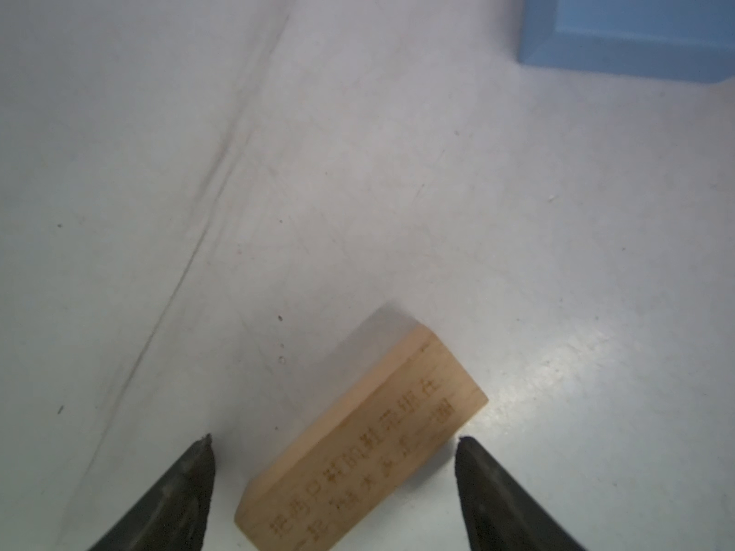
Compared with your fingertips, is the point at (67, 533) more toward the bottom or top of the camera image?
bottom
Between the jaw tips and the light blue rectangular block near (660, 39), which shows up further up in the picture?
the light blue rectangular block near (660, 39)
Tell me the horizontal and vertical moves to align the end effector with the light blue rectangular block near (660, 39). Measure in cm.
8.1 cm to the right; 10.2 cm up
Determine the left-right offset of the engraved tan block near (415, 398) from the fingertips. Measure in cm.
2.5 cm to the right
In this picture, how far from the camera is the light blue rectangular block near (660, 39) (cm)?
approximately 7.4 cm
